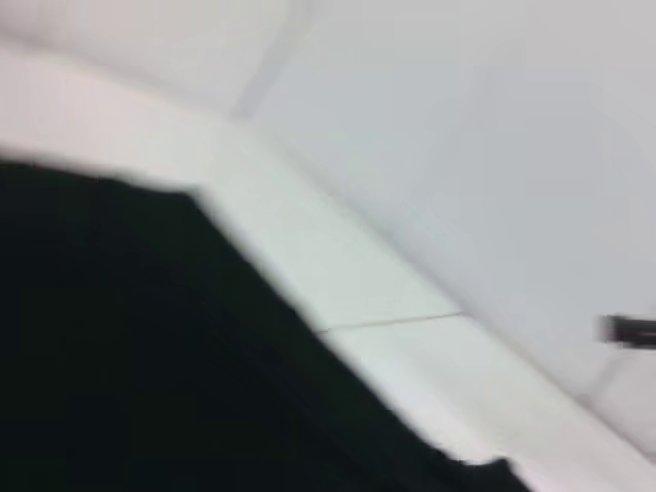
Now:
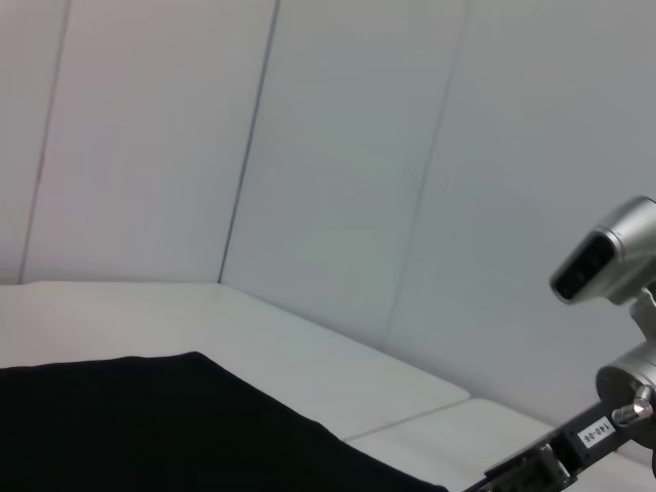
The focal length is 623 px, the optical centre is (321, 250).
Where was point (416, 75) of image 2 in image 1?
out of view
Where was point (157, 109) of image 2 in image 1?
out of view
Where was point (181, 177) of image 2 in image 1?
out of view
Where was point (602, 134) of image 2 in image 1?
out of view
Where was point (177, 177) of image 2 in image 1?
out of view
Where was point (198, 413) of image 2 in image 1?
[209, 251]
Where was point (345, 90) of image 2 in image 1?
out of view
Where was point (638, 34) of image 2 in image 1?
out of view
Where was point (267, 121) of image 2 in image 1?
out of view
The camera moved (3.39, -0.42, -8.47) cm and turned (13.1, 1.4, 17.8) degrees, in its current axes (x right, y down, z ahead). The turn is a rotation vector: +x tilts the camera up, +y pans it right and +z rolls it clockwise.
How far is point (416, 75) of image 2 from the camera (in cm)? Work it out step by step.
In image 1: out of view, so can't triangulate
Depth by eye ~ 106.3 cm
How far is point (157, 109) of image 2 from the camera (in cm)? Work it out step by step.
In image 1: out of view, so can't triangulate
Depth by eye ~ 108.3 cm
